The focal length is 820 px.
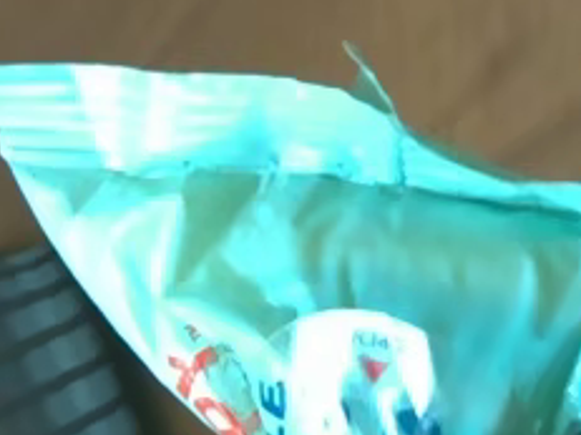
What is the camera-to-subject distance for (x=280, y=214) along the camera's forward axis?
0.091 m

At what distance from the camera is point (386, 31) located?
0.292m

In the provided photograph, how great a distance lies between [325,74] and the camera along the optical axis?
333mm

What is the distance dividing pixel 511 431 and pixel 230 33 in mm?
336

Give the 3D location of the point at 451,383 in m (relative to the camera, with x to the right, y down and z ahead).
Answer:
(0.015, 0.015, 0.073)

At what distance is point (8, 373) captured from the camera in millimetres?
631

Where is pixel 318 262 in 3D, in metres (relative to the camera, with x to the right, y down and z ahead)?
(0.003, 0.005, 0.085)

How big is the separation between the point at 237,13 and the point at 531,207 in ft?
0.990

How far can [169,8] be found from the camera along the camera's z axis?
43.1cm

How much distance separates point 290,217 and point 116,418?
61.5cm

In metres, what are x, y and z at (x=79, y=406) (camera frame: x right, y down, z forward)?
(-0.160, 0.146, 0.655)

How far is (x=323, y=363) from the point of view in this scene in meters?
0.077

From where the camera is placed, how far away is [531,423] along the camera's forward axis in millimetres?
72

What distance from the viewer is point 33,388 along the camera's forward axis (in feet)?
2.095

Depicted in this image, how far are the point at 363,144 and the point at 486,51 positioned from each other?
0.171 m

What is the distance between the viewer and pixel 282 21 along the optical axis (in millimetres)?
346

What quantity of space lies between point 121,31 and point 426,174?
0.423 metres
